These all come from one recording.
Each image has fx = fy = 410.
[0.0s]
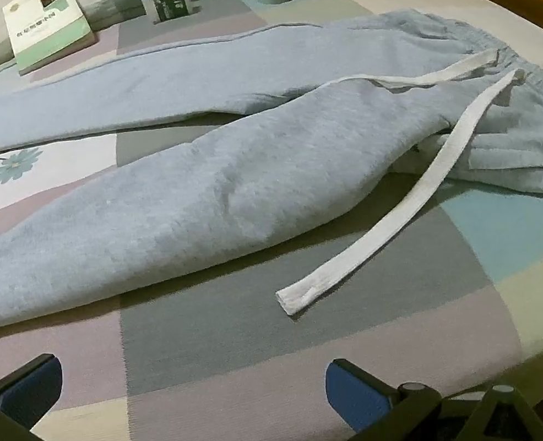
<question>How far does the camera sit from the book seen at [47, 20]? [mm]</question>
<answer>671</answer>
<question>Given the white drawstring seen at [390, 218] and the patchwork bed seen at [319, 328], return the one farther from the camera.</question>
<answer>white drawstring</answer>
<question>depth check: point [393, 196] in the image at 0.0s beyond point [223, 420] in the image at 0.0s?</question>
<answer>Yes</answer>
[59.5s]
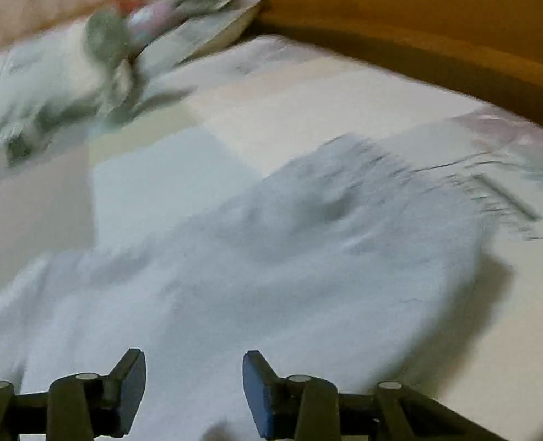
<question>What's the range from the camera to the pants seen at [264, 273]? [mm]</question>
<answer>273</answer>
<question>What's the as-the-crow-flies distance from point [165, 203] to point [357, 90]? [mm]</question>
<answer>329</answer>
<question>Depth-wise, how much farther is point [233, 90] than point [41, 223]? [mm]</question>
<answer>232</answer>
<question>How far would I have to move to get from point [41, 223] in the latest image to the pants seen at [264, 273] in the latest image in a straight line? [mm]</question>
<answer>308</answer>
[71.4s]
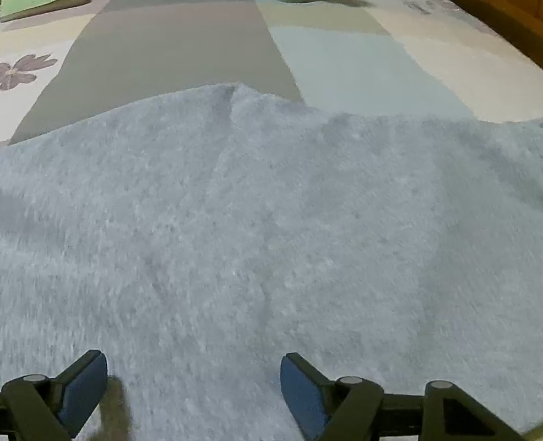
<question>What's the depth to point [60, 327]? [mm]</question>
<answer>164</answer>
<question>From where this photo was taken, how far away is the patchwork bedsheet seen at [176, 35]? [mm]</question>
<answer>444</answer>
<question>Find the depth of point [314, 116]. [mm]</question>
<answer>279</answer>
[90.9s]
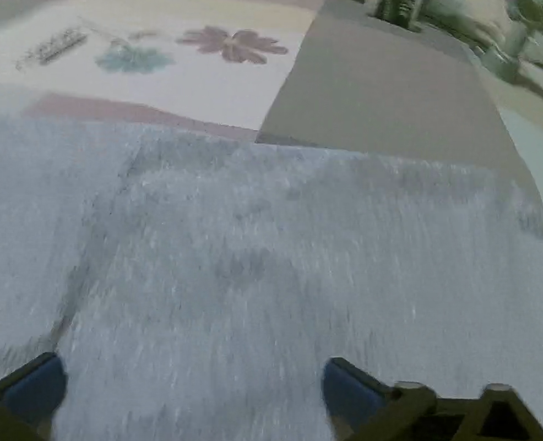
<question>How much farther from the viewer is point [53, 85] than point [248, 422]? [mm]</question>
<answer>156</answer>
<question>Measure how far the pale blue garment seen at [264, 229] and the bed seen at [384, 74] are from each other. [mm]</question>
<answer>287</answer>
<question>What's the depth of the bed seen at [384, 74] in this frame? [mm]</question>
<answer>401</answer>
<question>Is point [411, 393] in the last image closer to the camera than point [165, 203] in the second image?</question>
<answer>Yes</answer>
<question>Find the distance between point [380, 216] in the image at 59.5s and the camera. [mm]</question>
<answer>252</answer>
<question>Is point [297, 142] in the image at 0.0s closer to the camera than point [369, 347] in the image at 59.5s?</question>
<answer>No</answer>
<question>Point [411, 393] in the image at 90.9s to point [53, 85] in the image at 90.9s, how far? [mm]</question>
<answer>325</answer>
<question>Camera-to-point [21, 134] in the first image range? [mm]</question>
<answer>451</answer>
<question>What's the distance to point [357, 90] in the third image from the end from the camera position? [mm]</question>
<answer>560</answer>
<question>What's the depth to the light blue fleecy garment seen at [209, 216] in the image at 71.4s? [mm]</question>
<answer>222</answer>
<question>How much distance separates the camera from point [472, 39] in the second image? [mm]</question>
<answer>451</answer>
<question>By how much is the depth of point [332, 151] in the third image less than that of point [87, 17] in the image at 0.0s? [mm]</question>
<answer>448</answer>
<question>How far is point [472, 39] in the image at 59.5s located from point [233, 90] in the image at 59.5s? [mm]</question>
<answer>388</answer>
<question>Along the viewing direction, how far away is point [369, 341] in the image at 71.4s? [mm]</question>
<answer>174</answer>
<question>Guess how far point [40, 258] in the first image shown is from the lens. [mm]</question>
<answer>264</answer>
